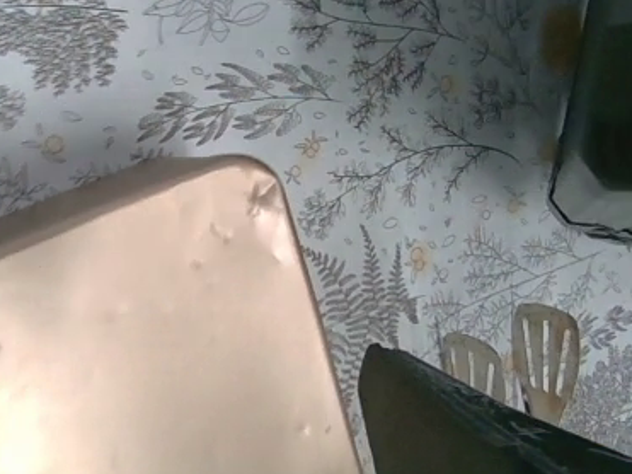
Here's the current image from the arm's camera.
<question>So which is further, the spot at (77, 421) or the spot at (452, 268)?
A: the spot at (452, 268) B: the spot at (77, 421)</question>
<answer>A</answer>
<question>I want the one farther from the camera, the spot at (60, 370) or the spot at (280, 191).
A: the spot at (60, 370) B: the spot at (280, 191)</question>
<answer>B</answer>
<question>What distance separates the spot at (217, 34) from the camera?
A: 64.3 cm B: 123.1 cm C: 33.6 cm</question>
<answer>C</answer>
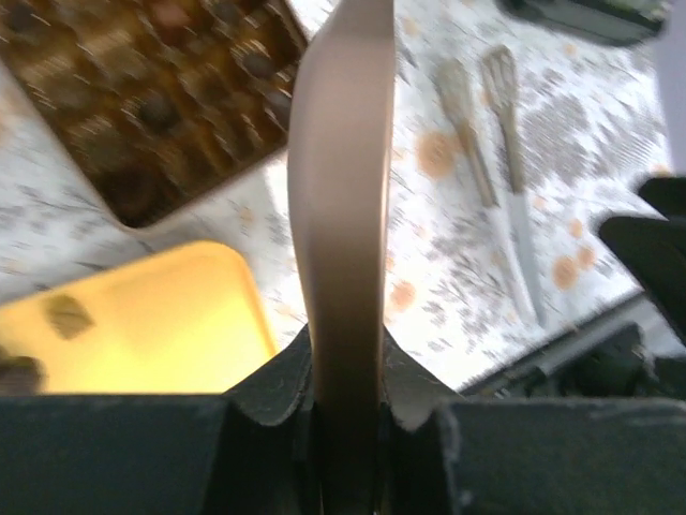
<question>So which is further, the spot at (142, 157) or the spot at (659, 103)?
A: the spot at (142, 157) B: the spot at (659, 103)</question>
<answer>B</answer>
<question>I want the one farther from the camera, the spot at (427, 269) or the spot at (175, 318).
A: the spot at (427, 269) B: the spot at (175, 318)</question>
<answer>A</answer>
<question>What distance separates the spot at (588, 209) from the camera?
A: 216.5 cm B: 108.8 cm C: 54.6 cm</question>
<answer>C</answer>
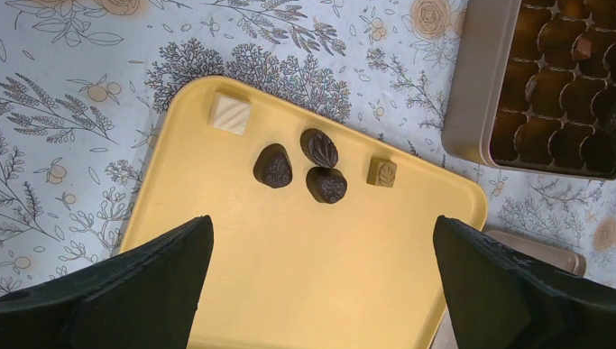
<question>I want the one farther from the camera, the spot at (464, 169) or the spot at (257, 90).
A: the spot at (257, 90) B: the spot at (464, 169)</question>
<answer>B</answer>
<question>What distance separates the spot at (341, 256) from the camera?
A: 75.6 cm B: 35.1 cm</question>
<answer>B</answer>
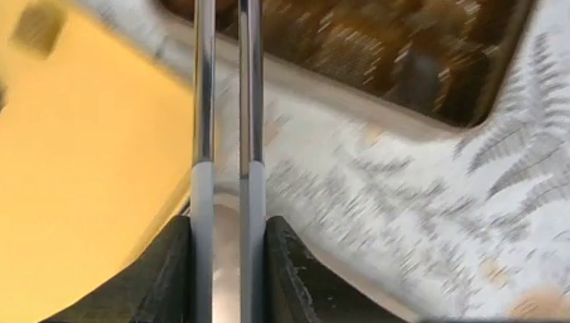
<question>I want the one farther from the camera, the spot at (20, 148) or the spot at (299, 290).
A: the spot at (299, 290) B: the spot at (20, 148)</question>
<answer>B</answer>
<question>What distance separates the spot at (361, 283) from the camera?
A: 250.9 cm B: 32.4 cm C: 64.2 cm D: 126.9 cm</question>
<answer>B</answer>
